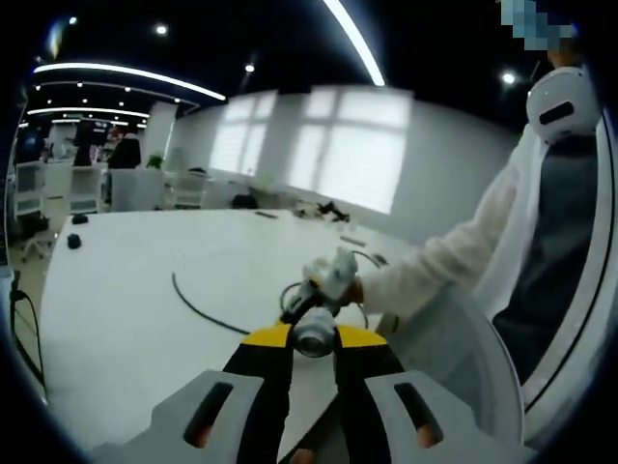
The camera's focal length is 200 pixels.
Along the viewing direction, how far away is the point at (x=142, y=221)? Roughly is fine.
71 cm

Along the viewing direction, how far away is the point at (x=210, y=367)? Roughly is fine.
25 cm

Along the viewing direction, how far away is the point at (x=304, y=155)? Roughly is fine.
289 cm

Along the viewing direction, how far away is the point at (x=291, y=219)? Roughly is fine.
161 cm

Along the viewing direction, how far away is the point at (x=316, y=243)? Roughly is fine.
115 cm

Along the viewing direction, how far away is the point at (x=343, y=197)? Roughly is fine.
269 cm

